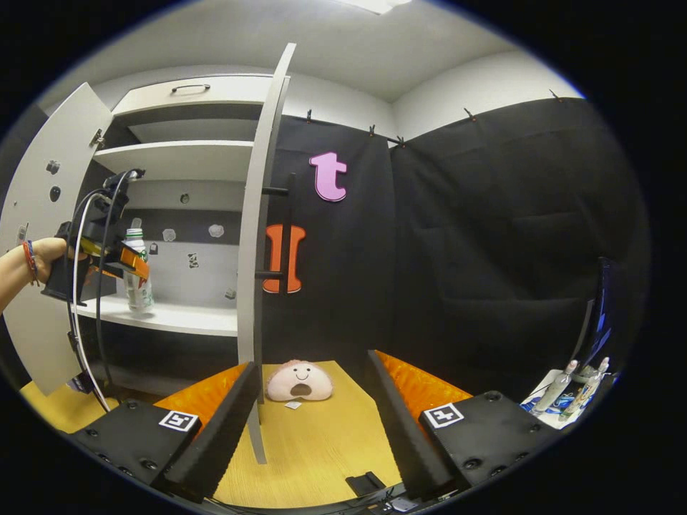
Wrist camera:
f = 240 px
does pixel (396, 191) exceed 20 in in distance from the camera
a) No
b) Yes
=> b
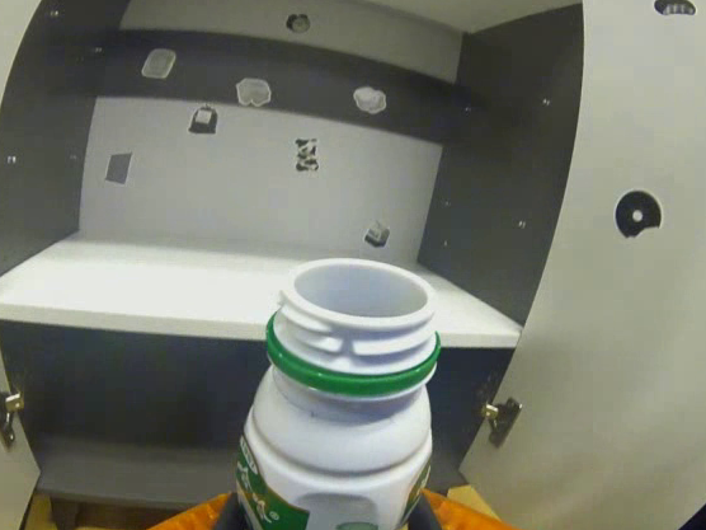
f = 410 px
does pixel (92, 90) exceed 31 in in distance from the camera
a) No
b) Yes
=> a
